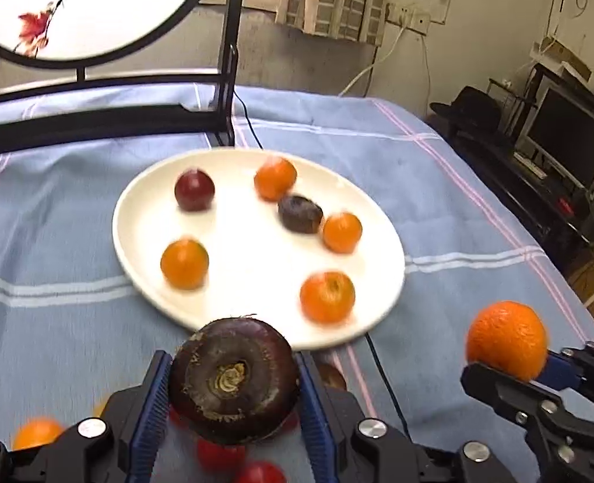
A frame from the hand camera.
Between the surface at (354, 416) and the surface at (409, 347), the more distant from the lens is the surface at (409, 347).
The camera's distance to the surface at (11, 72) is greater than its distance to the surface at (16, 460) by 69.5 centimeters.
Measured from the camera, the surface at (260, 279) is 29.4 centimeters away.
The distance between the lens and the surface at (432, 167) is 56.3 centimeters.
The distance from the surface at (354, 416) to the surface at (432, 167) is 55.2 centimeters.
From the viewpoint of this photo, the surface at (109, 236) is 29.5 centimeters away.
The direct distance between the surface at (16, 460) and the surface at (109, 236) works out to 27.2 centimeters.
